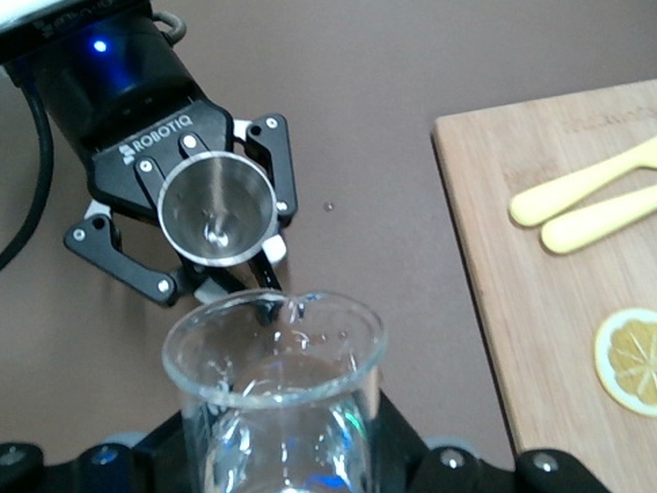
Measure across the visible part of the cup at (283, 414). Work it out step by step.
Real size ≈ 4.5 cm
Opposite edges: (183, 414), (377, 414)
Apparent size = 377 - 183 = 194 px
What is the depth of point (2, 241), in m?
0.371
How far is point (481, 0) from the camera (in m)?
0.423
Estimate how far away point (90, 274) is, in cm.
35.8
